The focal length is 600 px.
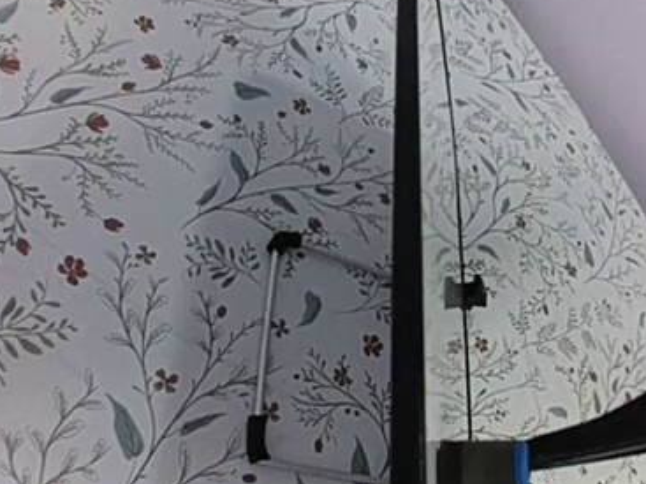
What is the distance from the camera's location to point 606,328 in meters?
0.55

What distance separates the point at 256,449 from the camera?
317 mm

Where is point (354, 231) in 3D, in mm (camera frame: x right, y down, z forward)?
(23, -8, 440)

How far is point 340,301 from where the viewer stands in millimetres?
403

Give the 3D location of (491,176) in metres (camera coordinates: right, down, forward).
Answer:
(0.165, -0.064, 0.569)

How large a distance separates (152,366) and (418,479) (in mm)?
250

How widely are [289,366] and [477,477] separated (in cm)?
24.7

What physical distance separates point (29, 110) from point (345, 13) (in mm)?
348

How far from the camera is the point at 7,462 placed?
0.25 m

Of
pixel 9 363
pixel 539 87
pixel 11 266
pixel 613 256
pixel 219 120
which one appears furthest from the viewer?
pixel 539 87

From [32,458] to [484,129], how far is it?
51.9cm

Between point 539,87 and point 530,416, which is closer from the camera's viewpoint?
point 530,416

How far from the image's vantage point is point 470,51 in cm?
68.2

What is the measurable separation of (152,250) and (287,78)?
20.7 cm

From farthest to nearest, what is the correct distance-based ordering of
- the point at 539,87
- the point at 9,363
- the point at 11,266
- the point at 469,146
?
the point at 539,87 → the point at 469,146 → the point at 11,266 → the point at 9,363

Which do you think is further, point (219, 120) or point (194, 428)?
point (219, 120)

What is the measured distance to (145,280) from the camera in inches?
13.23

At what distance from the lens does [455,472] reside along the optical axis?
0.389 feet

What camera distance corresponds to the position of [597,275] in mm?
591

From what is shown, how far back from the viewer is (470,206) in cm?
52.8

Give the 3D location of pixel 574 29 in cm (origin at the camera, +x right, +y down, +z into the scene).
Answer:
(37.2, -32.1, 80.4)

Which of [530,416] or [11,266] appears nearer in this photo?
[11,266]

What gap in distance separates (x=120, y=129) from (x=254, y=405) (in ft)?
0.64
